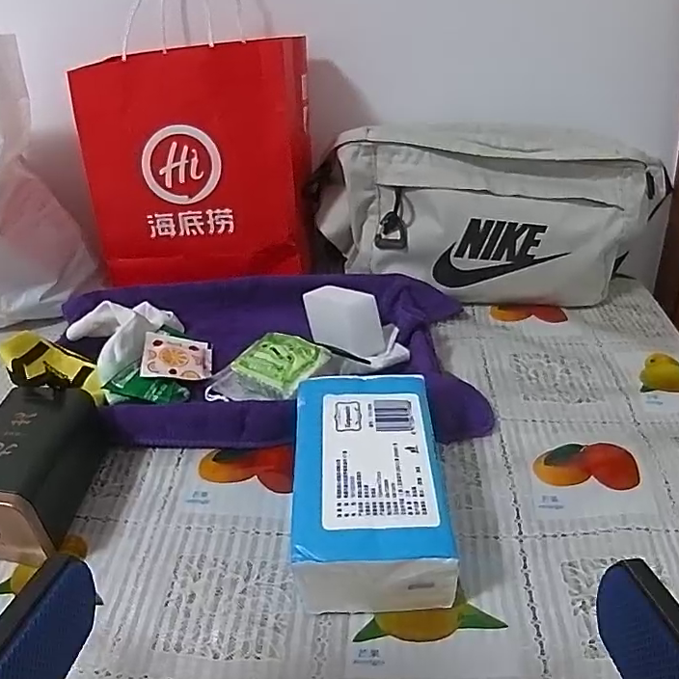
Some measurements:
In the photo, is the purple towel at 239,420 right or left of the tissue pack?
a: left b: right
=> a
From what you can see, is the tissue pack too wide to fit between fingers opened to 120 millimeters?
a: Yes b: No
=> b
